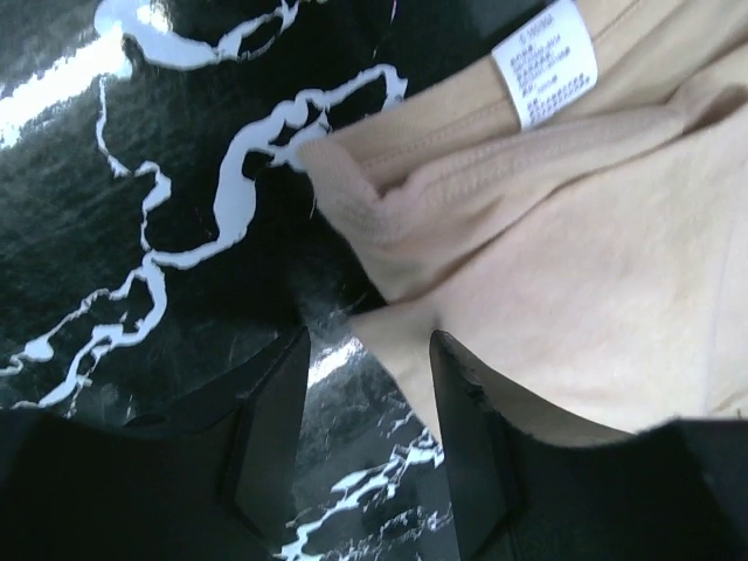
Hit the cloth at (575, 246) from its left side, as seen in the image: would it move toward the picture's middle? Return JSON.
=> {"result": "no"}
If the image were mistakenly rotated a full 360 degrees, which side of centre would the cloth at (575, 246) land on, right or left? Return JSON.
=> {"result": "right"}
